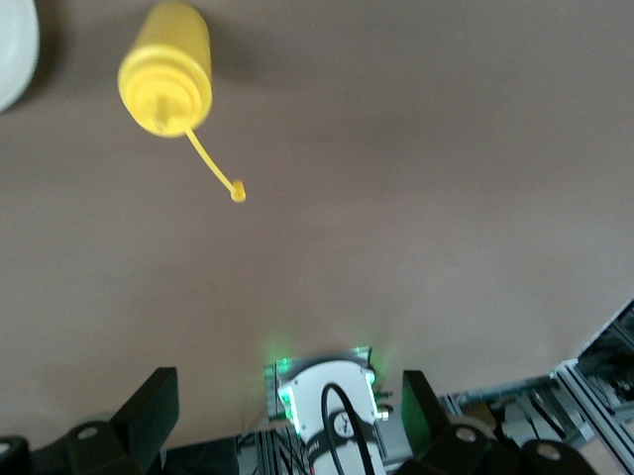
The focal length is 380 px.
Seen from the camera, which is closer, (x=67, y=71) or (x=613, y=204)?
(x=67, y=71)

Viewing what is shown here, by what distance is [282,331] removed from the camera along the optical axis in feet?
1.997

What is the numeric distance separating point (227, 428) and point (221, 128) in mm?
664

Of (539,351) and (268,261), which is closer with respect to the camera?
(268,261)

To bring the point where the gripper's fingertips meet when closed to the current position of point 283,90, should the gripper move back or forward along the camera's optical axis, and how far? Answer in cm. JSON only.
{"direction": "forward", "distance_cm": 19.5}

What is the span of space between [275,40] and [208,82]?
0.148 m

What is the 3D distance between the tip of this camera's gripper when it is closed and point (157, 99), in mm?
154

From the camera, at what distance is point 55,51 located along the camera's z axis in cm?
30.2

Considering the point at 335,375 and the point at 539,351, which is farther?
the point at 539,351

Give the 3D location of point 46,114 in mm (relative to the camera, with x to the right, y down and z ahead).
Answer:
(-238, -109, 330)

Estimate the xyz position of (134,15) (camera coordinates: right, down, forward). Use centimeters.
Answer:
(-14.5, -17.5, 29.7)

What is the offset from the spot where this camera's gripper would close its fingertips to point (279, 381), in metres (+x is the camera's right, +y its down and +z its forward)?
(-0.062, 0.202, 0.539)

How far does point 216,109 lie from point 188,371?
0.449 meters

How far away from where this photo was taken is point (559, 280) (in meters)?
0.690

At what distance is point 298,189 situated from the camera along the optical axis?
1.435ft

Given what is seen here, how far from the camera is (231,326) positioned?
57.3cm

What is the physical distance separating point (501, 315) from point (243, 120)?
61.0 centimetres

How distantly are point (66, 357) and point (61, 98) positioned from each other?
0.387 m

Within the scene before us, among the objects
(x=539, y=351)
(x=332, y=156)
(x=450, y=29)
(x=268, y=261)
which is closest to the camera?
(x=450, y=29)

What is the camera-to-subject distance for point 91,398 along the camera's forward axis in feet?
2.021

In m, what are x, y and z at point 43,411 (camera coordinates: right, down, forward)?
(-0.445, 0.277, 0.612)

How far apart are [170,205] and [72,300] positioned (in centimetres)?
19.3

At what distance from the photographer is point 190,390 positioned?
0.666 metres

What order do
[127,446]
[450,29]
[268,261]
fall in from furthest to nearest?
[268,261] → [450,29] → [127,446]

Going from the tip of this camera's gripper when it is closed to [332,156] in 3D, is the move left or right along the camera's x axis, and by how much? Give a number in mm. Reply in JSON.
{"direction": "right", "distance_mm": 25}

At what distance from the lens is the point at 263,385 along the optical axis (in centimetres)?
70.7

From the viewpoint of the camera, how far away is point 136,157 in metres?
0.373
